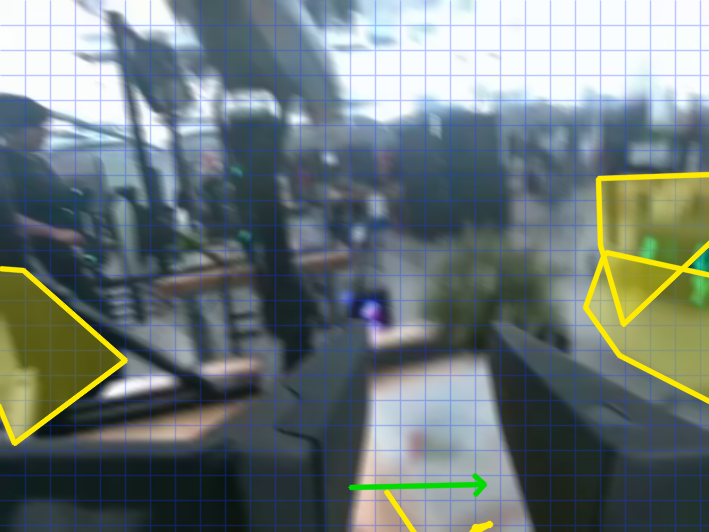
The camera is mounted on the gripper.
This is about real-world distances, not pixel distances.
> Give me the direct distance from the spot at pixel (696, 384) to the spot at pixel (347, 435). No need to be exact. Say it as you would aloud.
two hundred seventy-three centimetres
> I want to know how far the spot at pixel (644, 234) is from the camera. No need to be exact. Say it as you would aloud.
three hundred forty-four centimetres
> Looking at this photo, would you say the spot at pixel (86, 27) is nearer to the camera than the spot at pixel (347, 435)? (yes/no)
no
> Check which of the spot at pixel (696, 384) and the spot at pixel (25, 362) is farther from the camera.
the spot at pixel (696, 384)
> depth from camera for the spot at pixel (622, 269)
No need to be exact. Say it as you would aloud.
four hundred two centimetres
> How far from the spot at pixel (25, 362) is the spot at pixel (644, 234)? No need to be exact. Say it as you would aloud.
three hundred eighty-four centimetres
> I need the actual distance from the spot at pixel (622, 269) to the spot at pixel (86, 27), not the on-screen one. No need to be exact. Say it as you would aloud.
four hundred eighty centimetres
